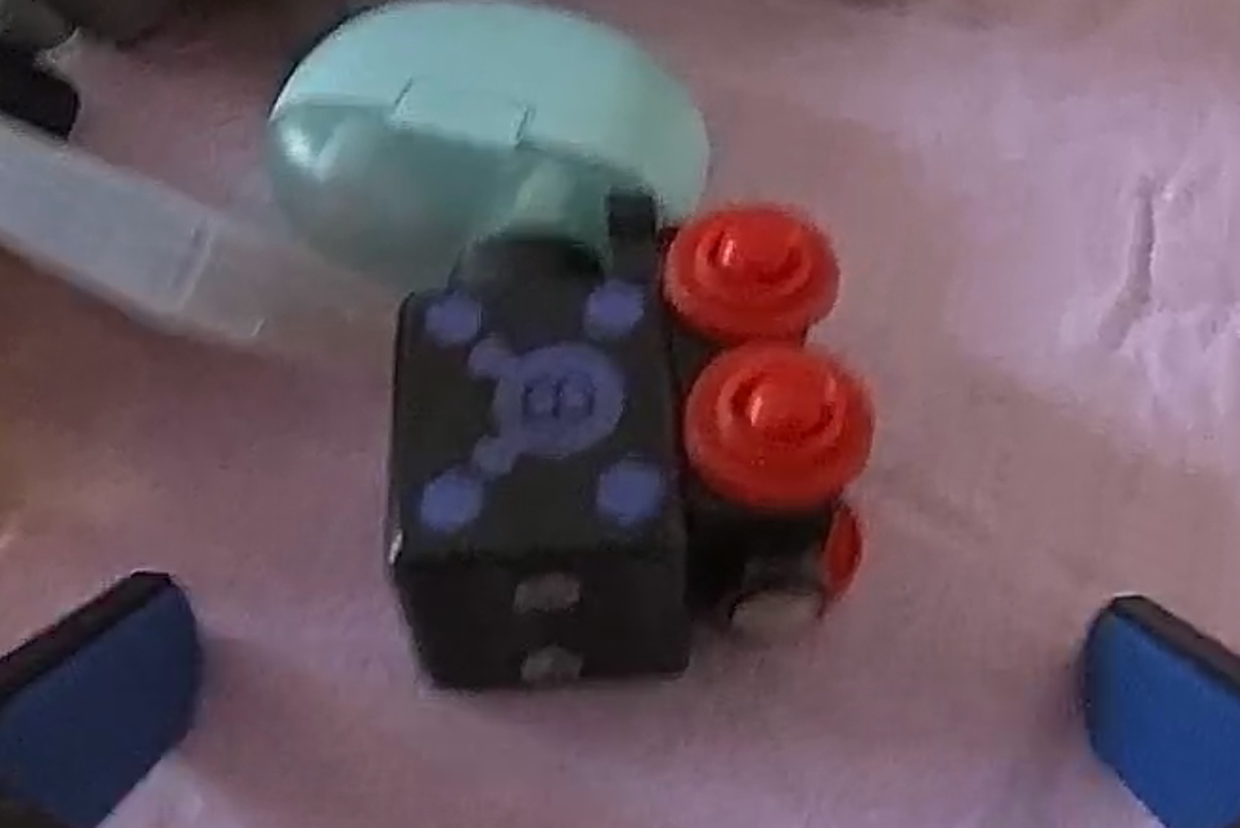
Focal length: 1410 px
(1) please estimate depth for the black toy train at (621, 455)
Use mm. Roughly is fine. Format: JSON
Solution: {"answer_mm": 137}
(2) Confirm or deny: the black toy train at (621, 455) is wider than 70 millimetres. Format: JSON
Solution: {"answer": false}
